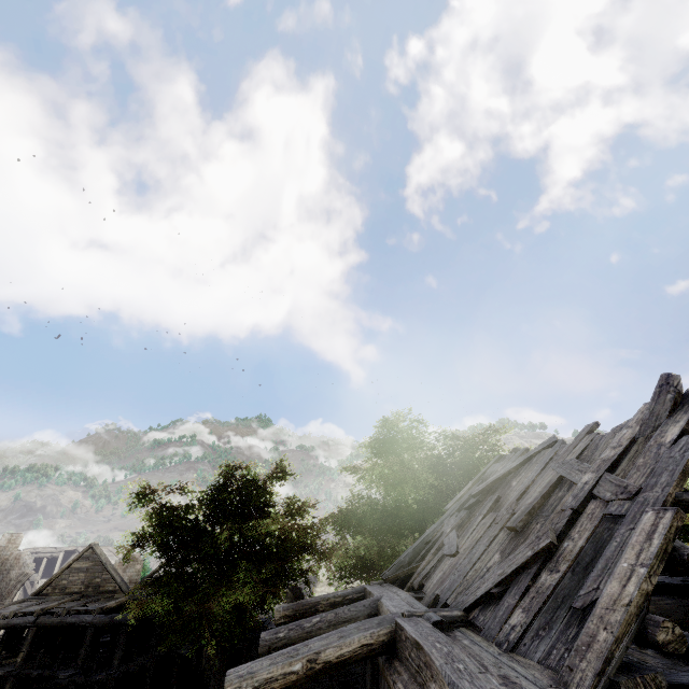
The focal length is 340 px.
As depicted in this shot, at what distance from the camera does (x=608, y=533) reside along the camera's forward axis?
407cm

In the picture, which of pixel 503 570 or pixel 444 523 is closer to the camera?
pixel 503 570

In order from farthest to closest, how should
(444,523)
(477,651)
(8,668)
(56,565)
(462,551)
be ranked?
1. (56,565)
2. (8,668)
3. (444,523)
4. (462,551)
5. (477,651)

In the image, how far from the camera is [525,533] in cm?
561

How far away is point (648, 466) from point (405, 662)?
155 inches

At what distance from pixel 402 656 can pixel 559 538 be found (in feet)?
8.37

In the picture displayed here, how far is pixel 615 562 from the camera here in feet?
11.8

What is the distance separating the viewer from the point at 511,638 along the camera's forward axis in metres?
3.89

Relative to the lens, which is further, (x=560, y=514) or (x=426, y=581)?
(x=426, y=581)

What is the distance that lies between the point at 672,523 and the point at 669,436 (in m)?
1.84

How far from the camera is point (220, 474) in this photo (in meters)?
15.5

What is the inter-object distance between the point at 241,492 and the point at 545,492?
1454 cm

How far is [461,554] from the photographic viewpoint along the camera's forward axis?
6883mm

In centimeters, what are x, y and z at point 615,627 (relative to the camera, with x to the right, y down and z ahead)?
(233, 243, 296)

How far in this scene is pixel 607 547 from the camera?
12.6 ft

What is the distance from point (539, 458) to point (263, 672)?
21.8 ft

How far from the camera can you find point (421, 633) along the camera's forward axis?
4172mm

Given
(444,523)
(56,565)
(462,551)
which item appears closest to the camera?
(462,551)

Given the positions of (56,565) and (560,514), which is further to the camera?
(56,565)

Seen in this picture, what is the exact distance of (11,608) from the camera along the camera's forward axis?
2247 cm

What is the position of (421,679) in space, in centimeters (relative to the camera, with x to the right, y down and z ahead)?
(83, 360, 369)

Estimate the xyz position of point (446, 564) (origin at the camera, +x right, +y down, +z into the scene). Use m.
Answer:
(2.09, 4.53, 7.09)

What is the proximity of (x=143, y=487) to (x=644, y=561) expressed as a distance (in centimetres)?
1635
